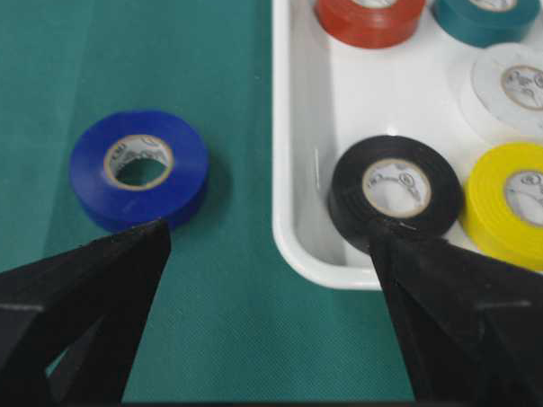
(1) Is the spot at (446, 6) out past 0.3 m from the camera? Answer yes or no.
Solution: Yes.
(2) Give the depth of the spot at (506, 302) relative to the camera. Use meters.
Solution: 0.090 m.
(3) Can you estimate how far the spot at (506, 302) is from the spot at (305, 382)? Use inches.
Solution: 7.9 in.
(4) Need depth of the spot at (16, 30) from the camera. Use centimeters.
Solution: 38.7 cm.
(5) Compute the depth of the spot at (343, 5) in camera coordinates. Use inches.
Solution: 15.2 in.
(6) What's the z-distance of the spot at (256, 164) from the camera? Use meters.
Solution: 0.340 m.
